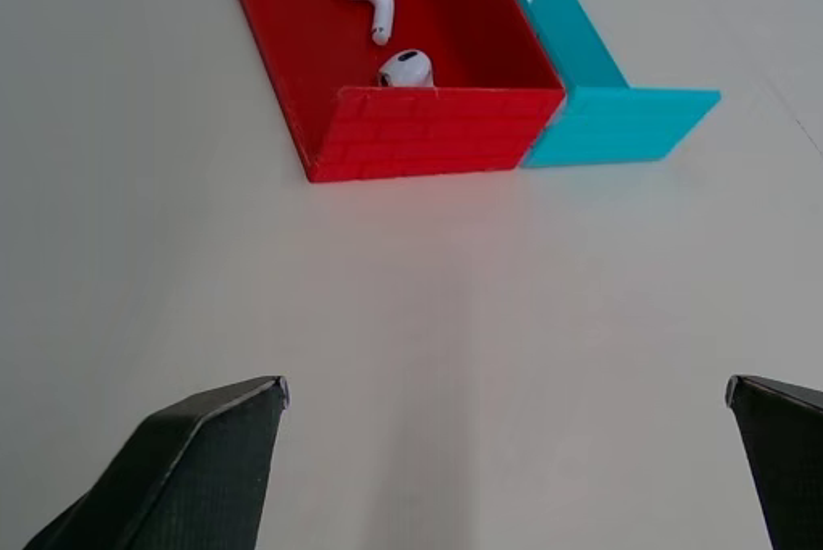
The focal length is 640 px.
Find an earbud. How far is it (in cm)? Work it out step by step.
Location: (408, 68)
Edges: (380, 68), (432, 68)
Size in the image = 432 − 380 = 52 px
Actual size ≈ 1.7 cm
Depth = focal length × actual size / size in the image = 640 × 1.7 / 52 = 20.9 cm
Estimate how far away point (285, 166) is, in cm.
18.5
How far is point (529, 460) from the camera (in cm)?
17.2
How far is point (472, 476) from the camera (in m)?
0.164
